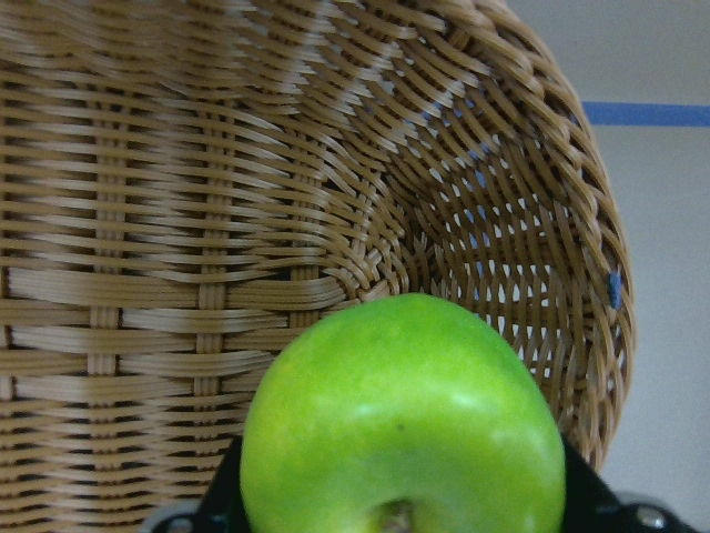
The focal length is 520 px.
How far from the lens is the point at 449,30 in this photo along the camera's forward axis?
14.0cm

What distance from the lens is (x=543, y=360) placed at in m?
0.180

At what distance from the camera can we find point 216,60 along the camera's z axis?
0.158m

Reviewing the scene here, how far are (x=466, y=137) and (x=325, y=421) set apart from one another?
101 millimetres

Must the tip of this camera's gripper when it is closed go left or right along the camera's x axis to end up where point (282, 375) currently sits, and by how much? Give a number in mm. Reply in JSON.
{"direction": "left", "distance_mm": 30}

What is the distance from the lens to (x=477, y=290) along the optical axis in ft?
0.641

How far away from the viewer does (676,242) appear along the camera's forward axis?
0.263m

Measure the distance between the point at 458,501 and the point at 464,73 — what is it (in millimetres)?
114

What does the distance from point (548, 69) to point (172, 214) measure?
124 mm

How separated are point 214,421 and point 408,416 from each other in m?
0.100

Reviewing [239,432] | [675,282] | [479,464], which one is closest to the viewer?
[479,464]

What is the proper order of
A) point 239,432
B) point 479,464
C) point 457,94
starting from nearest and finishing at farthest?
point 479,464 → point 457,94 → point 239,432

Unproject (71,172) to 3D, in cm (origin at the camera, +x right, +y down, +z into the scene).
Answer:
(-8.9, -3.0, 16.0)

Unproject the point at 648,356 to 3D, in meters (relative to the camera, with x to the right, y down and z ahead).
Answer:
(0.155, 0.047, 0.273)

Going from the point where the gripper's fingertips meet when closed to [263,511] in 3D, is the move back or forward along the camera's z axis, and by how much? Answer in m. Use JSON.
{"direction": "back", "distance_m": 0.041}

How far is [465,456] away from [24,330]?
13.9cm

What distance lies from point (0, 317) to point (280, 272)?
8.8 cm

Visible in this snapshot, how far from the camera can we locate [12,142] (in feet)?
0.510

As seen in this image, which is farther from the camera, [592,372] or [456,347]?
[592,372]

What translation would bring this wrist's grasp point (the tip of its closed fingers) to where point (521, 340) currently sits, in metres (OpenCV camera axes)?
(0.047, -0.032, 0.025)

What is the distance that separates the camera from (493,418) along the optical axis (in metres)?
0.113

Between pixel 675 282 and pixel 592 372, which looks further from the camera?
pixel 675 282

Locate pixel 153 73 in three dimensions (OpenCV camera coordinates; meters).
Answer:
(-0.064, -0.061, 0.162)

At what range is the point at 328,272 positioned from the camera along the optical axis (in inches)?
7.52

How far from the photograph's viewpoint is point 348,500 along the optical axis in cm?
11.6

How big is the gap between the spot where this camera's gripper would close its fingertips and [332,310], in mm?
58

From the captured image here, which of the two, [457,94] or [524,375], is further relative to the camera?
[457,94]
